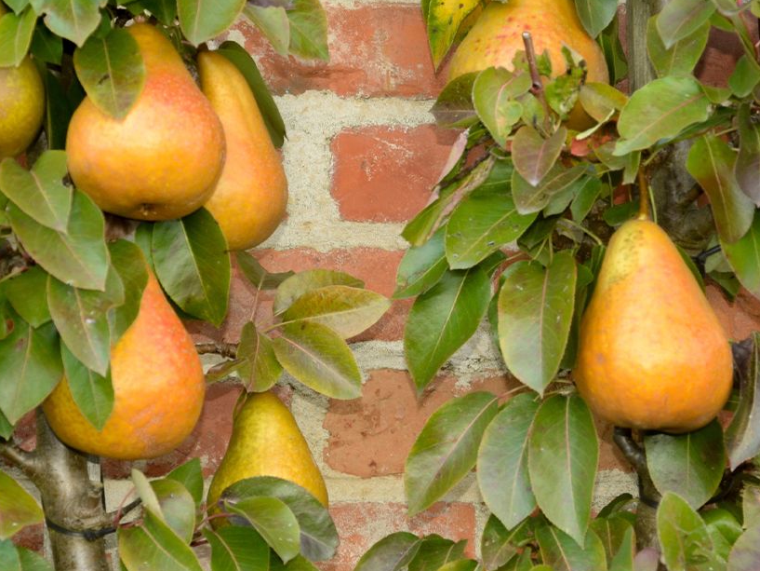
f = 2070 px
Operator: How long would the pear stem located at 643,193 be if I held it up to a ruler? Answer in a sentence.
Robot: The longest measurement of the pear stem located at 643,193 is around 33 mm.
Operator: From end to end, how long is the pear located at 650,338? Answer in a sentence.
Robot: The longest measurement of the pear located at 650,338 is around 116 mm.
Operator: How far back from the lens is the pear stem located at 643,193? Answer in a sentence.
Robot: Seen from the camera, the pear stem located at 643,193 lies at a depth of 1176 mm.
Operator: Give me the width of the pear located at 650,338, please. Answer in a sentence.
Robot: The breadth of the pear located at 650,338 is about 79 mm.
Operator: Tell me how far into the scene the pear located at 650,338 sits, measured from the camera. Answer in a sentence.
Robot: Seen from the camera, the pear located at 650,338 lies at a depth of 1112 mm.
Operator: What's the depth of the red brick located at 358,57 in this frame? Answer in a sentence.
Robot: The camera is separated from the red brick located at 358,57 by 1383 mm.
